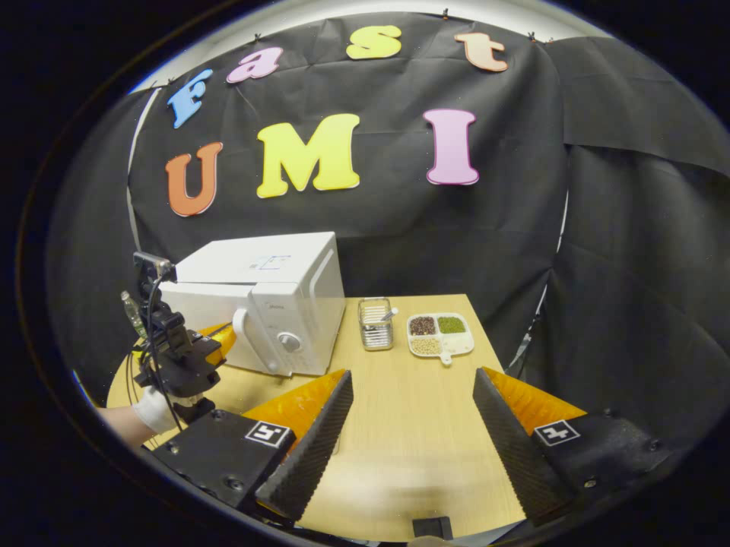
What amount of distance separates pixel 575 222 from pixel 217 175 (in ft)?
4.29

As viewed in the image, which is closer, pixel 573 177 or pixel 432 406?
pixel 432 406

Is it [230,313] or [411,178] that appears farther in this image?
[411,178]

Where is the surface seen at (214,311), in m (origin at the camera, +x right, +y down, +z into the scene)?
(-0.304, 0.080, 0.410)

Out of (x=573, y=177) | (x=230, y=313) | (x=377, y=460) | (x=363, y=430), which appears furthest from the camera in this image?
(x=573, y=177)

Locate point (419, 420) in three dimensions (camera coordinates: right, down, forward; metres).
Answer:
(0.089, 0.312, 0.368)

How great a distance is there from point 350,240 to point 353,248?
32mm

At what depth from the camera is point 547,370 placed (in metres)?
0.77

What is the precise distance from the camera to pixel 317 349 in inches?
18.16

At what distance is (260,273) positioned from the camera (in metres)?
0.43

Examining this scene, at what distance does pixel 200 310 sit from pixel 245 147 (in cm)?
65.7

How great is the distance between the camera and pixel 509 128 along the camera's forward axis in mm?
555

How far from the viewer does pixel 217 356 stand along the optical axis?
0.31m

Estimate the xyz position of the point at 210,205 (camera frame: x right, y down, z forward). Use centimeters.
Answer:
(-61.5, -29.6, 76.9)

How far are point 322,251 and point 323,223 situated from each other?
0.31 meters

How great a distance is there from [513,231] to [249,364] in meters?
0.92

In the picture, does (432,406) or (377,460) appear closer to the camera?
(377,460)

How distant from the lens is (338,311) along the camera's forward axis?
65.2 centimetres

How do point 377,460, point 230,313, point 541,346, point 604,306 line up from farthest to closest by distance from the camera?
1. point 541,346
2. point 604,306
3. point 230,313
4. point 377,460

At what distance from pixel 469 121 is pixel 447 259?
0.55m

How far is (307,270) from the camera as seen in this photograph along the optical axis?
0.44m

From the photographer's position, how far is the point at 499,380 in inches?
4.24

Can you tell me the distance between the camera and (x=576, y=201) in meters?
0.56
